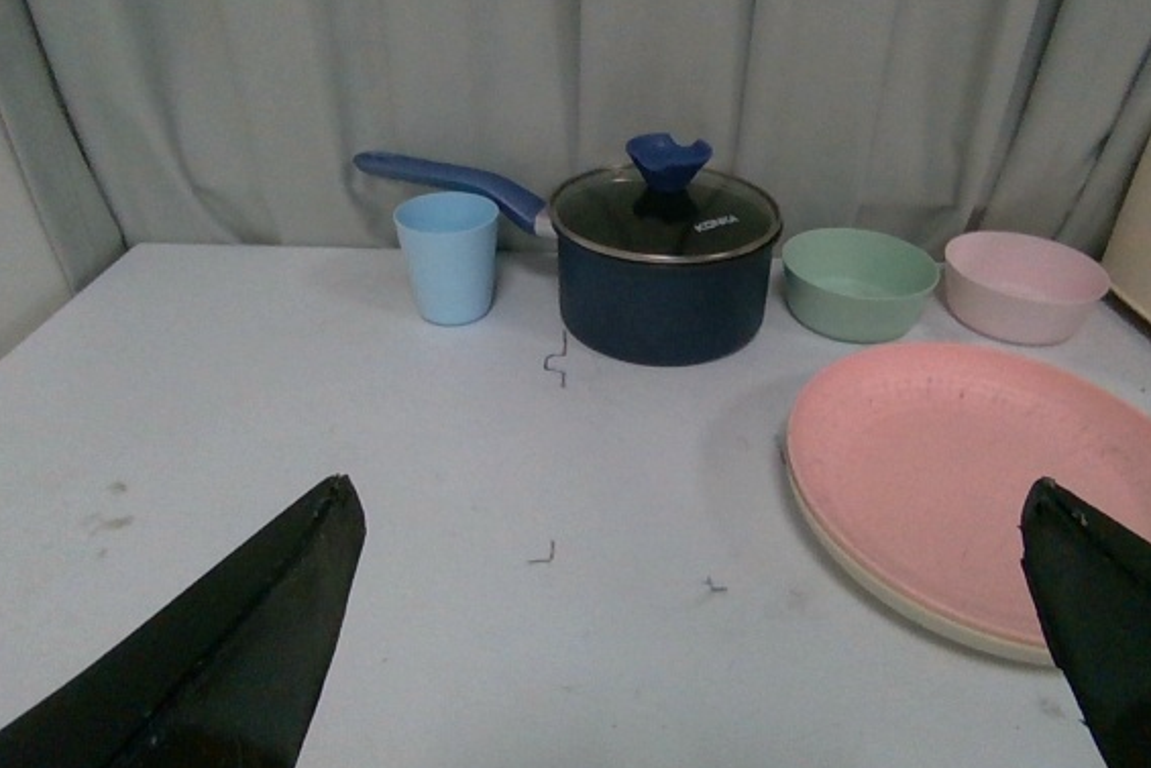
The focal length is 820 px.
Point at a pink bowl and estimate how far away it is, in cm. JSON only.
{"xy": [1015, 300], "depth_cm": 59.8}
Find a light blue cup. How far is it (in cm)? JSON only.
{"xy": [445, 229], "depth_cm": 62.9}
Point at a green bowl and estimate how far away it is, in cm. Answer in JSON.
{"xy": [856, 265], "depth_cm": 67.6}
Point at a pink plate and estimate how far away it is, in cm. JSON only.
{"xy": [919, 443], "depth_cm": 50.1}
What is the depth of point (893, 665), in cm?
37.3
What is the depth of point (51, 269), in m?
0.631
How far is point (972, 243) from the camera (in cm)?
67.5
